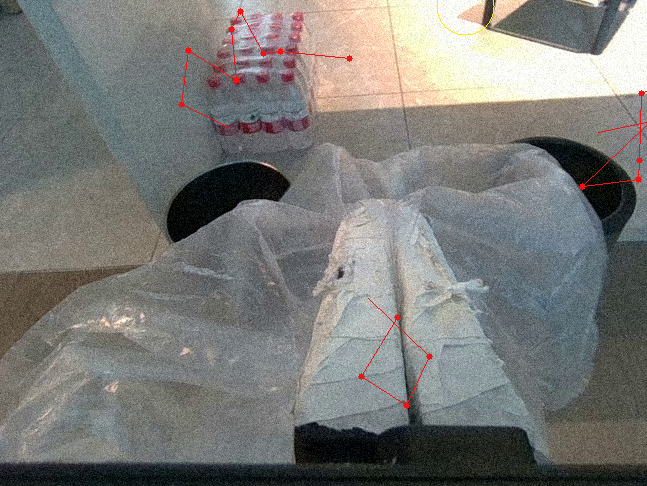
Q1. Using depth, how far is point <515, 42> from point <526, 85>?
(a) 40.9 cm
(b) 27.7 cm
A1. b

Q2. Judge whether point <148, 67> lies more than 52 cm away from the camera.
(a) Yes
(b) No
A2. a

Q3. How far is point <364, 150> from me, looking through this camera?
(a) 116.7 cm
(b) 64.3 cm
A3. a

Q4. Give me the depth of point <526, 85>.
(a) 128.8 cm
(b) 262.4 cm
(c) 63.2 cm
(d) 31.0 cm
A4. a

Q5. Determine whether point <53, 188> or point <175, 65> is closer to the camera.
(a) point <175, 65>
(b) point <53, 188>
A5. a

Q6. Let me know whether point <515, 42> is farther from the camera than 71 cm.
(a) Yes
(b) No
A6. a

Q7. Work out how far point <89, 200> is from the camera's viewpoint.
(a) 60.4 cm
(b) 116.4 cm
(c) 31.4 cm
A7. b

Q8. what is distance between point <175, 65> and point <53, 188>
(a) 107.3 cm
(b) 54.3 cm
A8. b

